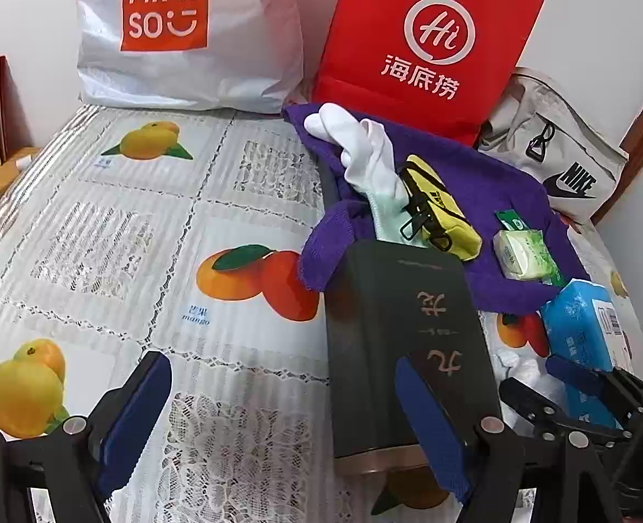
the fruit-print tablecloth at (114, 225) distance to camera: 8.2 inches
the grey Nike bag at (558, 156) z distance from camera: 15.5 inches
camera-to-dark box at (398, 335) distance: 6.0 inches
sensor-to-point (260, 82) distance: 11.9 inches
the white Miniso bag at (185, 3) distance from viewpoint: 7.8 inches
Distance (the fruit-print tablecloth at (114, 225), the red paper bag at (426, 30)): 14.4 inches
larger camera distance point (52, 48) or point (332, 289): point (52, 48)
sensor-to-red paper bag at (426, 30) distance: 11.6 inches
